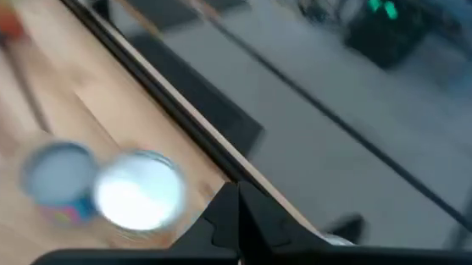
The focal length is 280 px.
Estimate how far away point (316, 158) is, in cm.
136.0
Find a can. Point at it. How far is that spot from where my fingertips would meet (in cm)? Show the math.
Where the fingertips would meet: at (232, 195), depth ≈ 10.9 cm
Can: at (62, 166), depth ≈ 26.8 cm
Ahead = object depth - fingertip depth = 26.8 - 10.9 = 15.9 cm
Right of the fingertips ≈ -15.1 cm
Down from the fingertips ≈ -0.1 cm
Straight-line distance = √(ahead² + right² + down²) = √(15.9² + (-15.1)² + (-0.1)²) = 21.9 cm
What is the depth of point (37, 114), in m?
0.421
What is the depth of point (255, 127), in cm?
140.6
